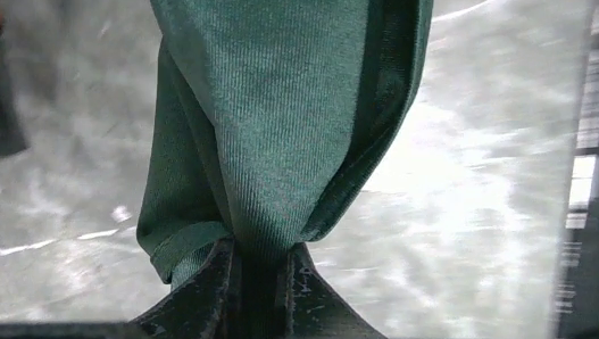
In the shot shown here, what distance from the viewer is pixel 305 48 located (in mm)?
123

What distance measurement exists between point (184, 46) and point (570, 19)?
22.2cm

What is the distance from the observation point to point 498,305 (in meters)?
0.316

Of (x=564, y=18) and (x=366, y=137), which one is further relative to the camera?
(x=564, y=18)

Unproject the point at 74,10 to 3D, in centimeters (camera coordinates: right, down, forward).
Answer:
(-9.3, -6.6, 20.2)

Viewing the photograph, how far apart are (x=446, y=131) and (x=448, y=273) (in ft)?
0.298

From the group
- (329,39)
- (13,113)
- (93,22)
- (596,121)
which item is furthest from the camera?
(596,121)

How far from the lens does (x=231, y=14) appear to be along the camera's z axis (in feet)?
0.389

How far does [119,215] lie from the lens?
236 millimetres

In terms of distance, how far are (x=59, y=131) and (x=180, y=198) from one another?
104 mm

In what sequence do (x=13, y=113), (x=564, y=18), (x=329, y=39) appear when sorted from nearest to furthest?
(x=329, y=39), (x=13, y=113), (x=564, y=18)

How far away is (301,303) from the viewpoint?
0.087 meters

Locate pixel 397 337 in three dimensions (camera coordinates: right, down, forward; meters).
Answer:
(0.061, 0.105, 0.305)

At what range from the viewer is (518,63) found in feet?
0.847

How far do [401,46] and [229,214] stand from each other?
0.214 feet

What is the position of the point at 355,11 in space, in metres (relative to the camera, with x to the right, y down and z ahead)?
(0.014, -0.041, 0.128)

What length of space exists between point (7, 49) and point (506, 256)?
28.8 cm

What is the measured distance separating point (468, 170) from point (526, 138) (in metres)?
0.037

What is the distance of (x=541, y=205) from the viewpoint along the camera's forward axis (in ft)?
0.968

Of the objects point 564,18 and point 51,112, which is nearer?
point 51,112

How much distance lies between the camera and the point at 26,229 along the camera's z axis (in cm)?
22.8

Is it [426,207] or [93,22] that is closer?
[93,22]

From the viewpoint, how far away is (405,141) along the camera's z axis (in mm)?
259
